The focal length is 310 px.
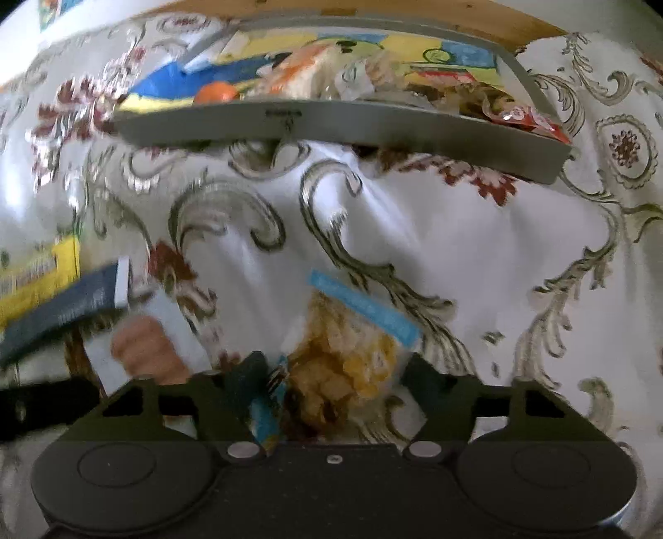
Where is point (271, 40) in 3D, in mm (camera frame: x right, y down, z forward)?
(-82, -313, 297)

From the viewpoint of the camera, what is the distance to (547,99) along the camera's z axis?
171mm

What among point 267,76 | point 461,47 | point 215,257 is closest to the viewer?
point 215,257

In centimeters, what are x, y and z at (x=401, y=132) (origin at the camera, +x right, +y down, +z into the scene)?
(3.8, -8.8, 16.0)

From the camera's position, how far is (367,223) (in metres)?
0.140

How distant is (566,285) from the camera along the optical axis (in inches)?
5.76

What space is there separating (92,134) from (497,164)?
0.333 metres

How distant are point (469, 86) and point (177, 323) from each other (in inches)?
9.21

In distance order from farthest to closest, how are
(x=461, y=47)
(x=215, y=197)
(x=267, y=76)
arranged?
(x=461, y=47)
(x=267, y=76)
(x=215, y=197)

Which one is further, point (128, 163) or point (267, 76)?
point (267, 76)

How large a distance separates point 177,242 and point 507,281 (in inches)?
7.22

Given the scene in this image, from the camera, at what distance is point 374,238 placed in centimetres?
14.2

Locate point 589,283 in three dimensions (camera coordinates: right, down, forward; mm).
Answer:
(155, -1, 142)

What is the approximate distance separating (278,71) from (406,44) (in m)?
0.199

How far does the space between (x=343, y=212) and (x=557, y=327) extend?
13.8cm

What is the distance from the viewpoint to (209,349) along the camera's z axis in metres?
0.159

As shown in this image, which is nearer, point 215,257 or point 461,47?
point 215,257

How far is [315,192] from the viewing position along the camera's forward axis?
13.5 centimetres

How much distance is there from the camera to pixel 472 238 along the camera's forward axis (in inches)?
5.61

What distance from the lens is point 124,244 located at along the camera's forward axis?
0.172 metres

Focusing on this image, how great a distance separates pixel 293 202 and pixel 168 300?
98 mm

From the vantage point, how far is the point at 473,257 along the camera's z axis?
147 mm

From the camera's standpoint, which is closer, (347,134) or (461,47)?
(347,134)
